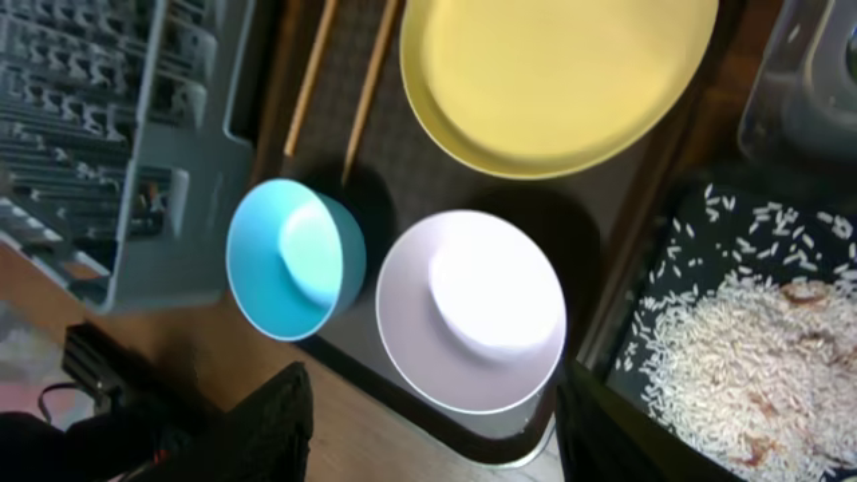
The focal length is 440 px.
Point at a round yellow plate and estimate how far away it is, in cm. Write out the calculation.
Position in the image: (545, 79)
Edge pixels: (406, 89), (683, 89)
Size in the image = 683 − 406 = 277 px
Real size ≈ 17.0 cm
Distance = focal length × real size / size in the image = 440 × 17.0 / 277 = 27.0 cm
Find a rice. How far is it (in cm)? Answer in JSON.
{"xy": [751, 363], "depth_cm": 22.3}
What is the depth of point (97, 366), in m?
0.507
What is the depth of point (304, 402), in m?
0.091
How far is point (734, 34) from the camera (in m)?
0.230
